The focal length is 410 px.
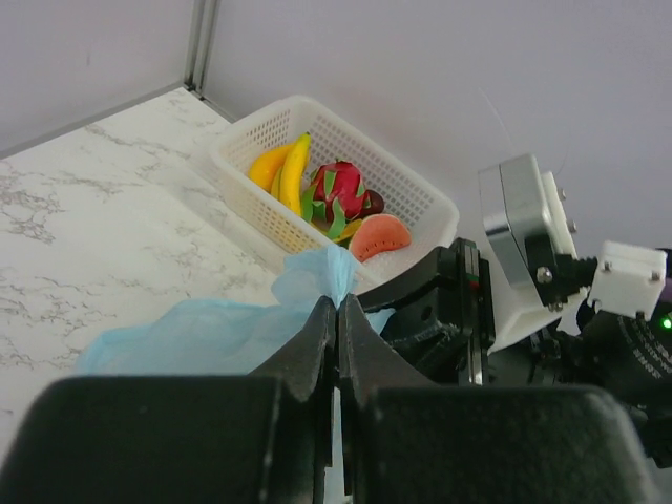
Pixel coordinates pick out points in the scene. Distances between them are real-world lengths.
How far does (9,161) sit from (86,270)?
19.1cm

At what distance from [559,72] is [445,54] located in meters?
0.15

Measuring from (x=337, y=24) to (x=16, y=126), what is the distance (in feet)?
1.53

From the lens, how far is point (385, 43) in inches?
23.88

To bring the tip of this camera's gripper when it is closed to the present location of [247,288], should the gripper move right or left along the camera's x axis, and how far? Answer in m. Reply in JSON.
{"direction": "left", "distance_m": 0.127}

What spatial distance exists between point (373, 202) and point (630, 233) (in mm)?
383

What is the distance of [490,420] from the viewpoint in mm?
32

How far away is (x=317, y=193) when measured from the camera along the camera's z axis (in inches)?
23.88

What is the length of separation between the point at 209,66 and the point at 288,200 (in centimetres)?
38.3

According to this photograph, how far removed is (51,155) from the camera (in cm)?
55.4

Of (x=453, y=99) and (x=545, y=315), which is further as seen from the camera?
(x=453, y=99)

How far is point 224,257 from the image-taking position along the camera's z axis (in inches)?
22.52

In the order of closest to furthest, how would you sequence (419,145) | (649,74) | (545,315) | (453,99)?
(545,315) < (649,74) < (453,99) < (419,145)

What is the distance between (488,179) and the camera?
0.17 m

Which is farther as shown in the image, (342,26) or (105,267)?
(342,26)

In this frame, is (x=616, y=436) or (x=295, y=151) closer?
(x=616, y=436)

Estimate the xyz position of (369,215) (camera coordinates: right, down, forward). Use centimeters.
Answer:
(4.4, -6.2, 67.9)

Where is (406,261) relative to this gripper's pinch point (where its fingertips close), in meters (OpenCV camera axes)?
(0.109, -0.005, 0.534)

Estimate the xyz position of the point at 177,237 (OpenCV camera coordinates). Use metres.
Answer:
(-0.224, -0.021, 0.560)

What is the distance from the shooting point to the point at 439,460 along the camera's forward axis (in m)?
0.03

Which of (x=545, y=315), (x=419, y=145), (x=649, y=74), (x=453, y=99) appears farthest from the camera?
(x=419, y=145)

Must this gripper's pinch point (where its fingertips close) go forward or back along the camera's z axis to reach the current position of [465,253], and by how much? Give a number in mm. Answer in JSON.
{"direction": "forward", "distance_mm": 57}

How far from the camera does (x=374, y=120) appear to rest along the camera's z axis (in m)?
0.69

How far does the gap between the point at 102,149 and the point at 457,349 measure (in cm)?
60.5

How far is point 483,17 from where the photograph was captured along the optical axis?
0.53 m

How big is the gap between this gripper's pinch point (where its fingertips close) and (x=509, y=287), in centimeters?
8.1

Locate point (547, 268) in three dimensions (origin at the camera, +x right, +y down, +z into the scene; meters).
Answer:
(0.074, 0.005, 0.148)
